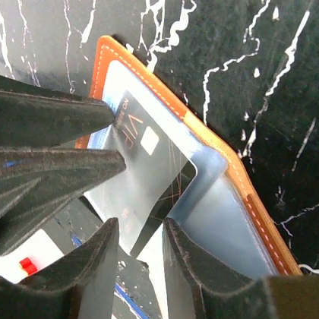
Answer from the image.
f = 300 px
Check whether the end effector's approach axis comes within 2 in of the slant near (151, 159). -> yes
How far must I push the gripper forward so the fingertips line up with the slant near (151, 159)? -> Looks like 0.016 m.
